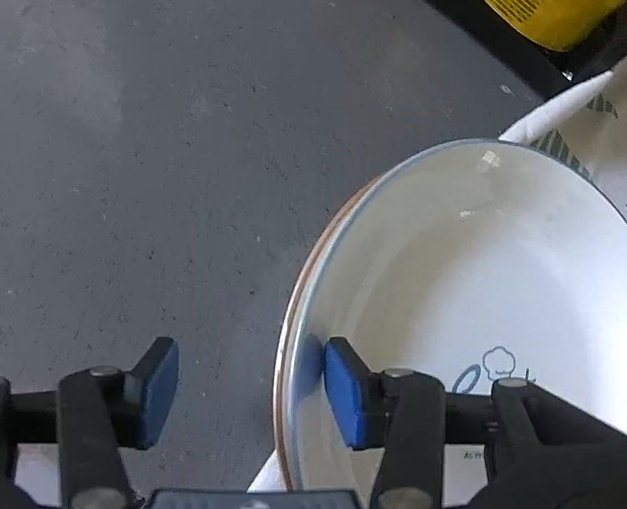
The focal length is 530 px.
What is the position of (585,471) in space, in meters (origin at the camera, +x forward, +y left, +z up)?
(0.065, -0.041, -0.032)

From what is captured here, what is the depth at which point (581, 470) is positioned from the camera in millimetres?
65

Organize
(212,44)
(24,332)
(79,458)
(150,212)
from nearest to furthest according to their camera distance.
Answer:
1. (79,458)
2. (24,332)
3. (150,212)
4. (212,44)

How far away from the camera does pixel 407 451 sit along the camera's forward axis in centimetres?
7.6

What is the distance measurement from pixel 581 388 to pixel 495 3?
210 mm

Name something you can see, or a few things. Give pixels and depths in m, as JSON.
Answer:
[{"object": "plate", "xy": [490, 317], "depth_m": 0.213}, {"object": "grey counter", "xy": [88, 92], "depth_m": 0.201}]

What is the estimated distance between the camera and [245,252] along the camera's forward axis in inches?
8.10

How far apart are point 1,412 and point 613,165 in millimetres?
348

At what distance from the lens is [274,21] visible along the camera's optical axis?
0.24 m

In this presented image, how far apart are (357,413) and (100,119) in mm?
162

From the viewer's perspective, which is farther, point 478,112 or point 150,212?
point 478,112

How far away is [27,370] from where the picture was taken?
0.17 meters

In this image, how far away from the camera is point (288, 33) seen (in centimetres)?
24.4

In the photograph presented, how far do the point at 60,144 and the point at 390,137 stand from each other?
15.1 centimetres

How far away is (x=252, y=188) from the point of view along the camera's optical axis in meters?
0.21

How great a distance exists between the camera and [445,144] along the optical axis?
0.630 ft

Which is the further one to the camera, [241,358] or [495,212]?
[495,212]

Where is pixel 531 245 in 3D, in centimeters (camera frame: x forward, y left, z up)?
(22.0, -9.8, 0.3)
